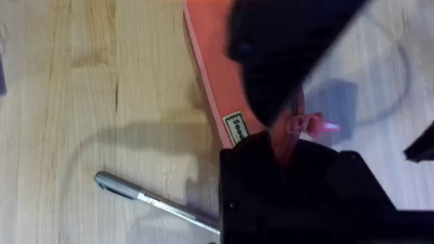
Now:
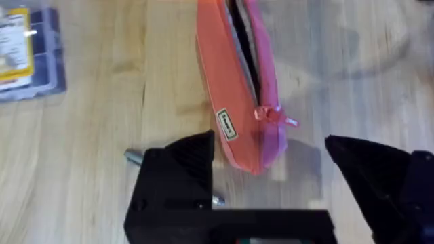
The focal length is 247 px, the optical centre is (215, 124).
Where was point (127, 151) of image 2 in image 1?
[99, 174]
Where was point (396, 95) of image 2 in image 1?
[418, 89]
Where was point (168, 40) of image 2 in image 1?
[146, 23]
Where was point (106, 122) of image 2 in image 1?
[66, 134]
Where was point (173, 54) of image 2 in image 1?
[154, 42]
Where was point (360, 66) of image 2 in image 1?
[378, 56]
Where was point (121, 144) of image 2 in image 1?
[88, 164]
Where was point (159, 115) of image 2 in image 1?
[138, 122]
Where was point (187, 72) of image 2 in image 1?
[173, 65]
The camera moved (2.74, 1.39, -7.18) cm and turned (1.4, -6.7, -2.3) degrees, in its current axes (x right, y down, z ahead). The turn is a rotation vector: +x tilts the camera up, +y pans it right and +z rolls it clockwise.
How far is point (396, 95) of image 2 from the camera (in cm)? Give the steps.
Match in image 1: (418, 89)
Lens distortion: small
Without the rotation = (418, 89) rotated by (-1.4, 6.7, 2.3) degrees = (472, 101)
Shift in x = 472 − 396 = 76 px
Pixels from centre = 472 − 215 = 257 px
Depth = (focal length × move right − pixels from centre × move ahead) / shift = (247 × 2.74 − 257 × (-7.18)) / 76 = (676.78 − (-1845.26)) / 76 = 2522.04 / 76 = 33.2 cm
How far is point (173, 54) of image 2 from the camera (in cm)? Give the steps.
Match in image 1: (154, 42)
Lens distortion: small
Without the rotation = (154, 42) rotated by (-1.4, 6.7, 2.3) degrees = (187, 49)
Shift in x = 187 − 173 = 14 px
Pixels from centre = 187 − 215 = -28 px
Depth = (focal length × move right − pixels from centre × move ahead) / shift = (247 × 2.74 − (-28) × (-7.18)) / 14 = (676.78 − 201.04) / 14 = 475.74 / 14 = 34.0 cm
